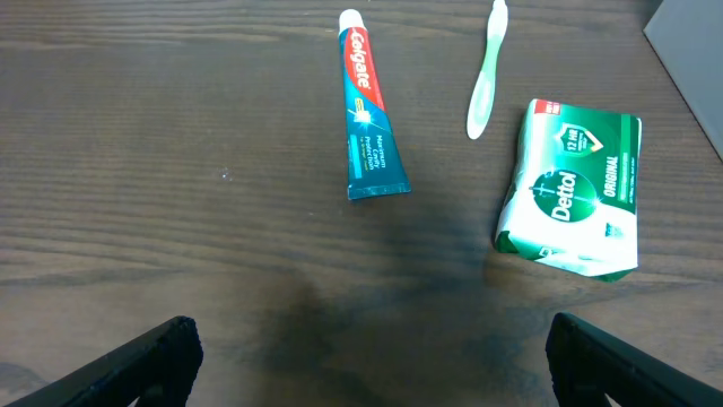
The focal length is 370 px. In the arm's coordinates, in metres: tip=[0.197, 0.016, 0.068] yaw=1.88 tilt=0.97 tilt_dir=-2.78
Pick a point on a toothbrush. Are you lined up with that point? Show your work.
Toothbrush: at (482, 95)
Where the gripper would land if lowered vertically: (373, 366)
Gap right in the picture ≈ 0.069 m
Gap up in the picture ≈ 0.154 m
Picture right, in the arm's axes = (cos(yaw), sin(yaw)) = (cos(1.88), sin(1.88)) = (-0.304, 0.953)
Picture up, in the arm's axes = (-sin(yaw), cos(yaw)) = (-0.953, -0.304)
Move = gap right · picture right + gap up · picture up = 0.069 · (-0.304, 0.953) + 0.154 · (-0.953, -0.304) = (-0.168, 0.019) m
New position = tip + move = (0.197, 0.016) + (-0.168, 0.019) = (0.029, 0.035) m
Length of the move = √((-0.168)² + 0.019²) = 0.169 m
Lined up (within 0.02 m)? 0.169 ≥ 0.02, so no
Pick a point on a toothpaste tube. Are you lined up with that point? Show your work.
Toothpaste tube: at (377, 176)
Where the gripper would land if lowered vertically: (373, 366)
Gap right in the picture ≈ 0.003 m
Gap up in the picture ≈ 0.096 m
Picture right, in the arm's axes = (cos(yaw), sin(yaw)) = (cos(1.88), sin(1.88)) = (-0.304, 0.953)
Picture up, in the arm's axes = (-sin(yaw), cos(yaw)) = (-0.953, -0.304)
Move = gap right · picture right + gap up · picture up = 0.003 · (-0.304, 0.953) + 0.096 · (-0.953, -0.304) = (-0.092, -0.026) m
New position = tip + move = (0.197, 0.016) + (-0.092, -0.026) = (0.105, -0.010) m
Length of the move = √((-0.092)² + (-0.026)²) = 0.096 m
Lined up (within 0.02 m)? 0.096 ≥ 0.02, so no
